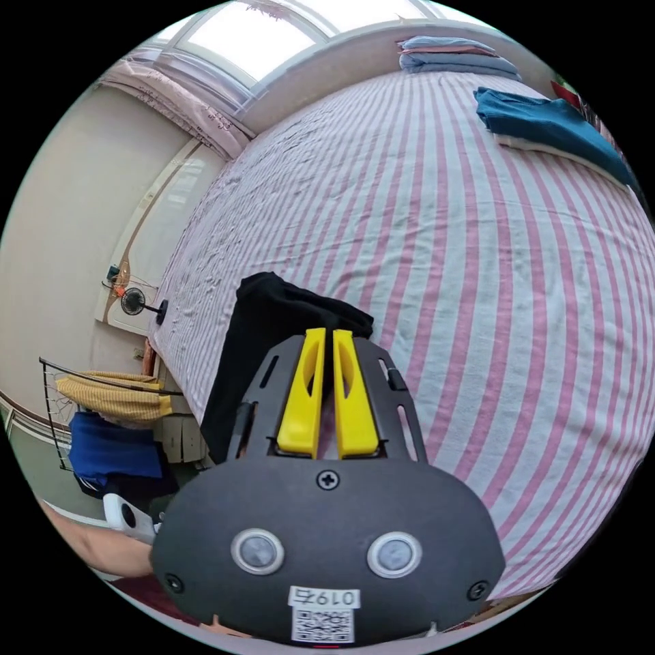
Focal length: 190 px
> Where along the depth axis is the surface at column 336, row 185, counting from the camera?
Approximately 41.5 cm.
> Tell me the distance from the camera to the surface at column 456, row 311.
Approximately 20.6 cm.
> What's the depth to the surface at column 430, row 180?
Approximately 26.1 cm.
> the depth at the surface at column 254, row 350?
Approximately 38.1 cm.
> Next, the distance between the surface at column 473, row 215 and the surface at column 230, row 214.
Approximately 117.1 cm.
